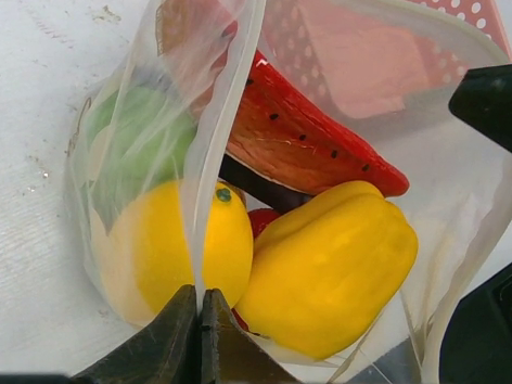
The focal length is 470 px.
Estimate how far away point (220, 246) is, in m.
0.194
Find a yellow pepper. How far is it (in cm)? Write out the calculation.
Position in the image: (334, 252)
Edges: (271, 337), (380, 194)
Size in pixels = sqrt((380 - 271)**2 + (337 - 194)**2) = 180 px
Real size ~ 8.5 cm
Distance from the camera = focal length * real size / size in pixels = 470 * 8.5 / 180 = 22.2 cm
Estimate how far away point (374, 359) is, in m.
0.410
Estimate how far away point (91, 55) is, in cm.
34.9
